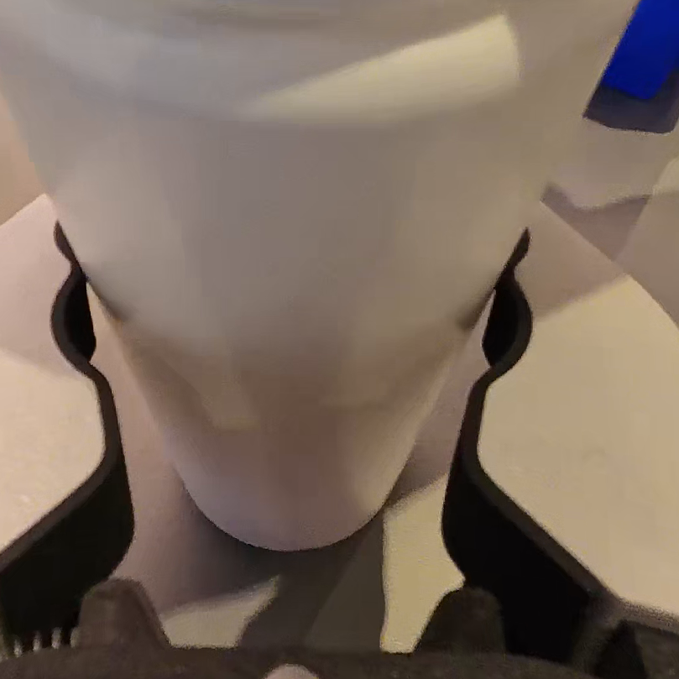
Give the depth of point (105,36) relative to the camera.
It's 0.048 metres away.
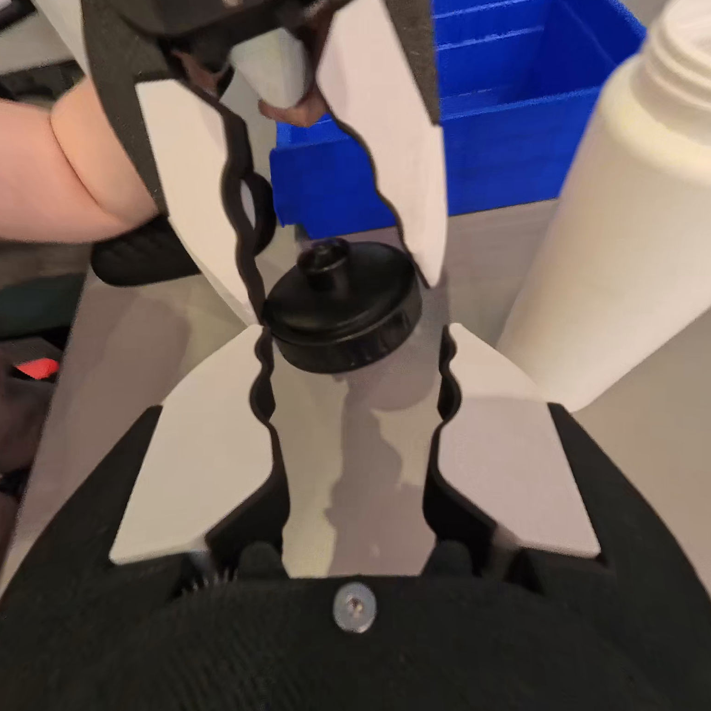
Give the depth of point (253,424) relative to the camera.
It's 0.086 metres away.
